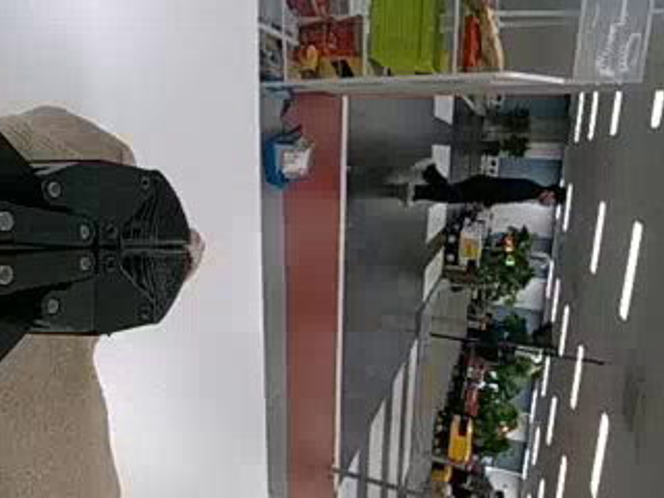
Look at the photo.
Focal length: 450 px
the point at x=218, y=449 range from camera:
1.8 ft
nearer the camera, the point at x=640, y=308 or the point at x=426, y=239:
the point at x=640, y=308
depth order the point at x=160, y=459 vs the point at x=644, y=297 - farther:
the point at x=644, y=297
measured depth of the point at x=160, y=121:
1.3 ft
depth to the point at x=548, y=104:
37.2 ft
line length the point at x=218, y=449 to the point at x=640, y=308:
19.6 ft
